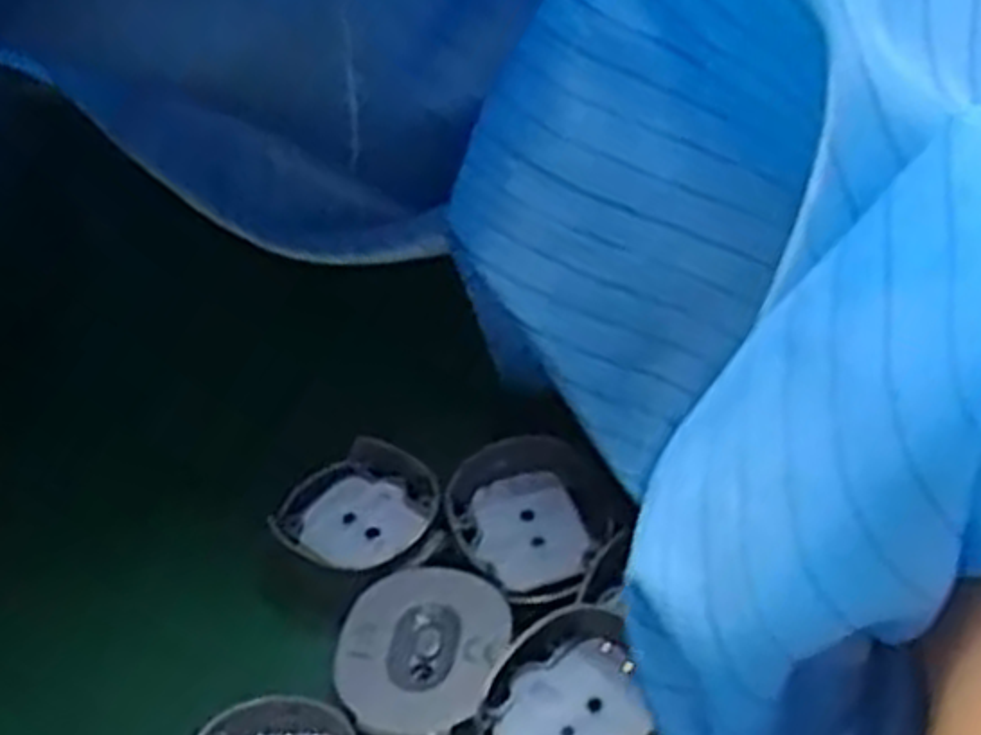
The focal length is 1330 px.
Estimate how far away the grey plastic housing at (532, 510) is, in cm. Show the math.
Endpoints: (463, 460), (584, 575)
True span ≈ 2.6 cm
Span in pixels = √((584 − 463)² + (575 − 460)²) = 167 px
Depth = focal length × true span / span in pixels = 1330 × 2.6 / 167 = 20.7 cm
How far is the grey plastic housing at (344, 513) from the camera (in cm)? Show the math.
Endpoints: (270, 518), (439, 517)
True span ≈ 2.7 cm
Span in pixels = √((439 − 270)² + (518 − 517)²) = 169 px
Depth = focal length × true span / span in pixels = 1330 × 2.7 / 169 = 21.2 cm
